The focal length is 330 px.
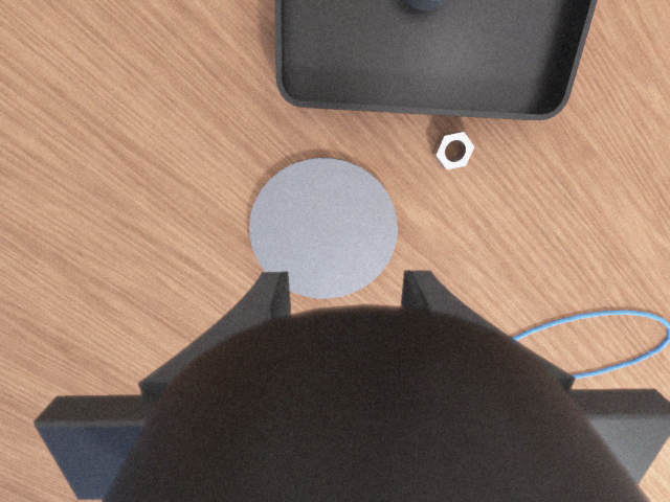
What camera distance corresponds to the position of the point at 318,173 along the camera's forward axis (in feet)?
0.664

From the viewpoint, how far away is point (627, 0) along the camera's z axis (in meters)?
0.177

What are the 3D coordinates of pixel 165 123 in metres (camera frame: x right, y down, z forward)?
(-0.097, -0.073, 0.193)

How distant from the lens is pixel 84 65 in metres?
0.181

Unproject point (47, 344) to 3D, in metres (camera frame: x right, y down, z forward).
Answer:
(-0.212, 0.069, 0.247)

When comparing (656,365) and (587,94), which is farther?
(656,365)

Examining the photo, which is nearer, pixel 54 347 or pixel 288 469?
pixel 288 469

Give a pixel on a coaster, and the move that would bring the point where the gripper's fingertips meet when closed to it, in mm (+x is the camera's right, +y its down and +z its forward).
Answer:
[324, 227], offset (-11, -28, 109)

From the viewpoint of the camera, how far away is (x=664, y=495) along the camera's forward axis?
339 millimetres

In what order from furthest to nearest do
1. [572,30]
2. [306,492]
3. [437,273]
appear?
[437,273], [572,30], [306,492]

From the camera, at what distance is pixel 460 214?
0.720 feet

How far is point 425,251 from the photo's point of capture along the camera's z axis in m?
0.229

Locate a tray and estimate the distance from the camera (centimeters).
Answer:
(431,55), 18.2 centimeters

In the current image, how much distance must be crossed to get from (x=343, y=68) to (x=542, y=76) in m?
0.111

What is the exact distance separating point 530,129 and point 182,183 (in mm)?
213

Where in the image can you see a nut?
(462, 152)

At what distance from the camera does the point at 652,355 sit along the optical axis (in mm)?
269

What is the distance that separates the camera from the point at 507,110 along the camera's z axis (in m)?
0.193

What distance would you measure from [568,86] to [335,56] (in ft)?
0.408

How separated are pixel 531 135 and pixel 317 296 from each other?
0.553 feet
